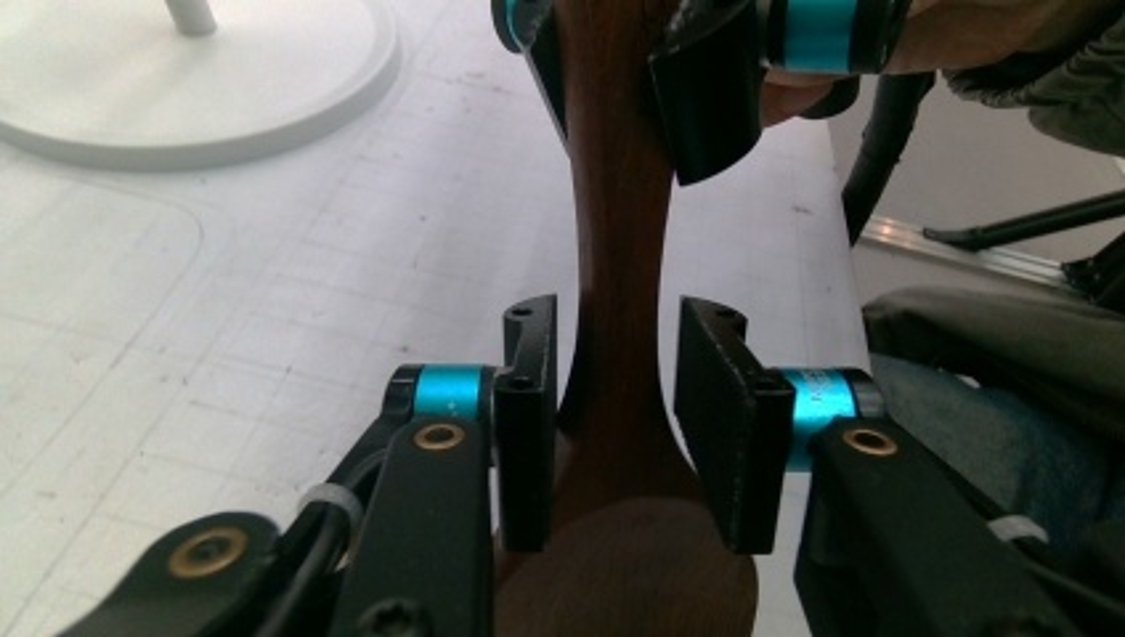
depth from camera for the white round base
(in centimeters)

26.7 cm

